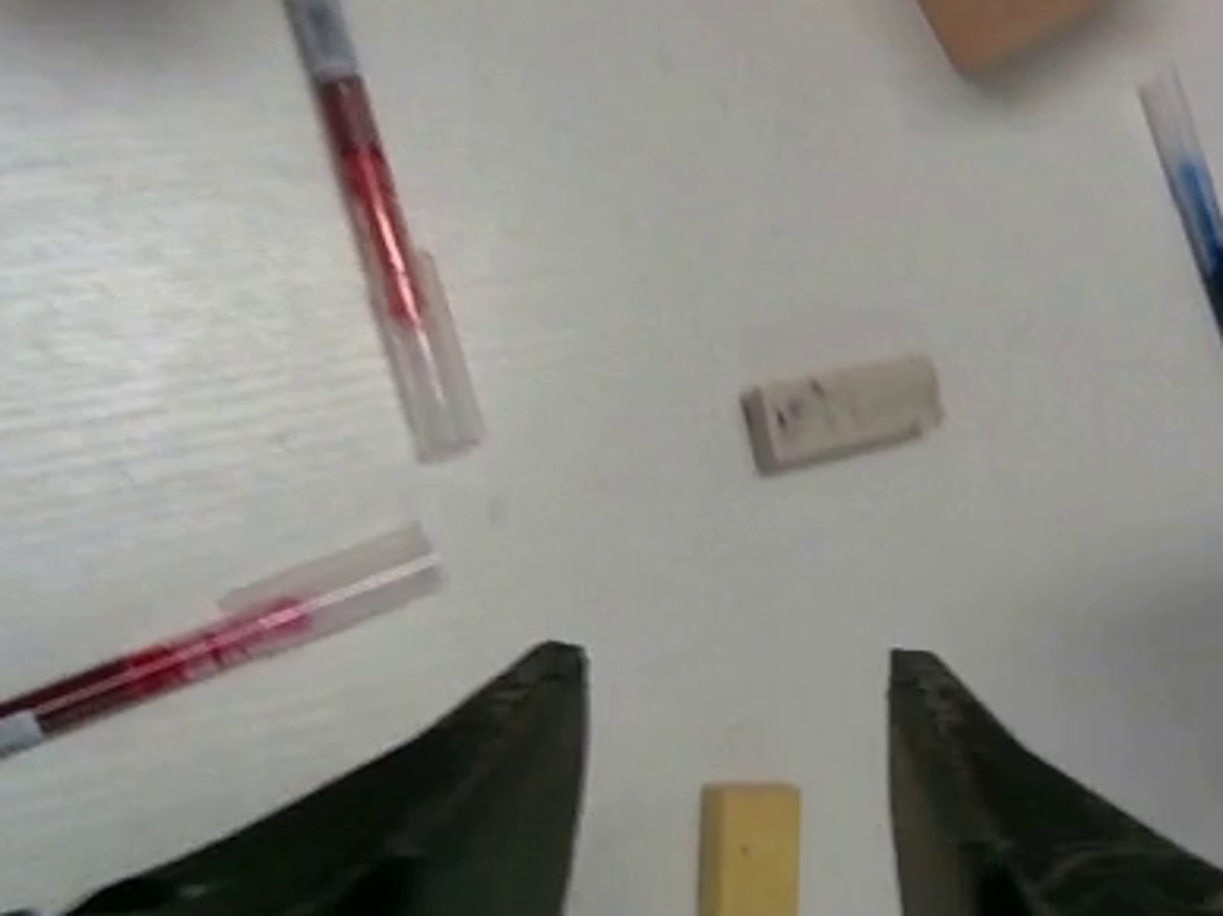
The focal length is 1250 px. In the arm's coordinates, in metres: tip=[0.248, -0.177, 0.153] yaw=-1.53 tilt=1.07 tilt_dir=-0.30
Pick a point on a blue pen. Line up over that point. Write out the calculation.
Blue pen: at (1167, 112)
Spot straight below the gripper: (419, 663)
Offset right in the picture ≈ 0.231 m
Offset up in the picture ≈ 0.175 m
Picture right, in the arm's axes = (cos(yaw), sin(yaw)) = (cos(-1.53), sin(-1.53)) = (0.041, -0.999)
Picture up, in the arm's axes = (-sin(yaw), cos(yaw)) = (0.999, 0.041)
Move = offset right * picture right + offset up * picture up = 0.231 * (0.041, -0.999) + 0.175 * (0.999, 0.041) = (0.184, -0.224) m
Goal = tip + move = (0.248, -0.177) + (0.184, -0.224) = (0.432, -0.401) m
Length of the move = sqrt(0.184^2 + (-0.224)^2) = 0.290 m
Already lined up (within 0.02 m)? 0.290 >= 0.02, so no
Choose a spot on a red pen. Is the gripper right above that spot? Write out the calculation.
Red pen: at (415, 326)
Spot straight below the gripper: (419, 663)
Offset right in the picture ≈ -0.003 m
Offset up in the picture ≈ 0.075 m
Picture right, in the arm's axes = (cos(yaw), sin(yaw)) = (cos(-1.53), sin(-1.53)) = (0.041, -0.999)
Picture up, in the arm's axes = (-sin(yaw), cos(yaw)) = (0.999, 0.041)
Move = offset right * picture right + offset up * picture up = -0.003 * (0.041, -0.999) + 0.075 * (0.999, 0.041) = (0.075, 0.006) m
Goal = tip + move = (0.248, -0.177) + (0.075, 0.006) = (0.323, -0.171) m
Length of the move = sqrt(0.075^2 + 0.006^2) = 0.075 m
Lined up (within 0.02 m)? 0.075 >= 0.02, so no
